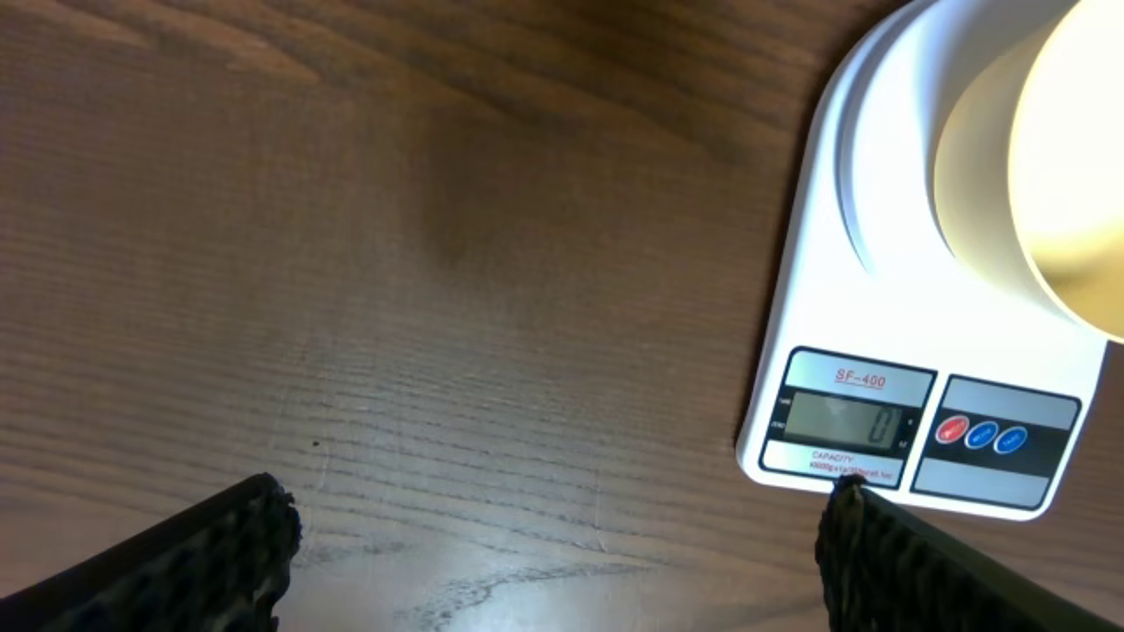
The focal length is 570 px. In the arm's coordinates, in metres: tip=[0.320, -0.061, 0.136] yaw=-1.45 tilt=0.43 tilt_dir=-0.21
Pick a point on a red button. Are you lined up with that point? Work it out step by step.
Red button: pixel (954, 427)
Where the gripper would land: (513, 381)
Error right in the image: about 0.190 m
Error up in the image: about -0.021 m
Image right, in the arm's axes = (cos(yaw), sin(yaw)) = (cos(-1.45), sin(-1.45)) = (0.121, -0.993)
Image up, in the arm's axes = (-sin(yaw), cos(yaw)) = (0.993, 0.121)
Move = error right * image right + error up * image up = 0.190 * (0.121, -0.993) + (-0.021) * (0.993, 0.121) = (0.002, -0.191) m
Target = tip + move = (0.320, -0.061) + (0.002, -0.191) = (0.322, -0.252) m
Length of the move = sqrt(0.002^2 + (-0.191)^2) = 0.191 m
Lined up (within 0.02 m)? 0.191 >= 0.02, so no
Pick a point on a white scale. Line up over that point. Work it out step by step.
White scale: pixel (926, 385)
Where the gripper would land: (513, 381)
Error right in the image: about 0.172 m
Error up in the image: about -0.002 m
Image right, in the arm's axes = (cos(yaw), sin(yaw)) = (cos(-1.45), sin(-1.45)) = (0.121, -0.993)
Image up, in the arm's axes = (-sin(yaw), cos(yaw)) = (0.993, 0.121)
Move = error right * image right + error up * image up = 0.172 * (0.121, -0.993) + (-0.002) * (0.993, 0.121) = (0.019, -0.171) m
Target = tip + move = (0.320, -0.061) + (0.019, -0.171) = (0.339, -0.232) m
Length of the move = sqrt(0.019^2 + (-0.171)^2) = 0.172 m
Lined up before the move (within 0.02 m)? 0.172 >= 0.02, so no
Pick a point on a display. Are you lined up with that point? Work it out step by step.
Display: pixel (833, 420)
Where the gripper would land: (513, 381)
Error right in the image: about 0.132 m
Error up in the image: about -0.016 m
Image right, in the arm's axes = (cos(yaw), sin(yaw)) = (cos(-1.45), sin(-1.45)) = (0.121, -0.993)
Image up, in the arm's axes = (-sin(yaw), cos(yaw)) = (0.993, 0.121)
Move = error right * image right + error up * image up = 0.132 * (0.121, -0.993) + (-0.016) * (0.993, 0.121) = (0.000, -0.133) m
Target = tip + move = (0.320, -0.061) + (0.000, -0.133) = (0.320, -0.194) m
Length of the move = sqrt(0.000^2 + (-0.133)^2) = 0.133 m
Lined up (within 0.02 m)? 0.133 >= 0.02, so no
